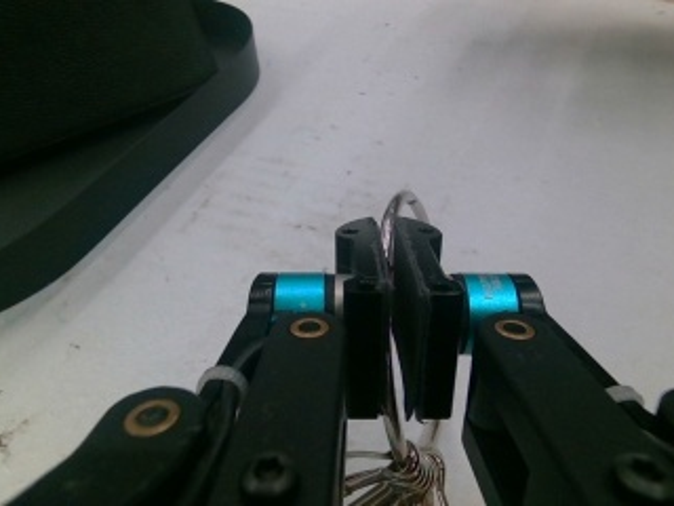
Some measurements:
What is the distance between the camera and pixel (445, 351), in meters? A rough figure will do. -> 0.08 m.
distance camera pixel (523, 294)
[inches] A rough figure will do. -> 3 in.
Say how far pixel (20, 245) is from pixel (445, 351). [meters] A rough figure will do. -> 0.19 m.
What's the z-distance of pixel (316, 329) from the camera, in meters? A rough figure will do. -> 0.08 m.
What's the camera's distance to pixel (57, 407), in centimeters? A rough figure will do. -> 18 cm.
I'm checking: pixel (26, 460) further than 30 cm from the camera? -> Nope.
